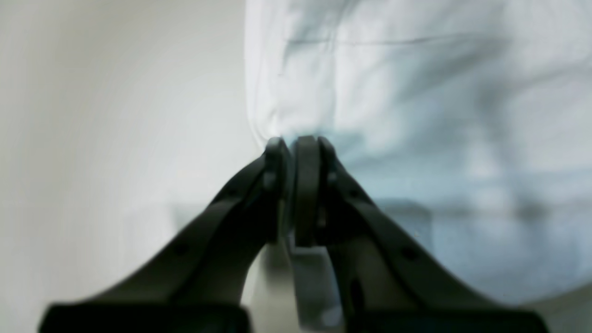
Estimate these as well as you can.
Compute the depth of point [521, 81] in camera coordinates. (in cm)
12.7

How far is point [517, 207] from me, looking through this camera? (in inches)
4.6

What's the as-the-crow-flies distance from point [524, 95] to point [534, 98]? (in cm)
0.5

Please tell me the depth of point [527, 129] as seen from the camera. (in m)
0.125

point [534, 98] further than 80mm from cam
yes

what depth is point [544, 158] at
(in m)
0.123

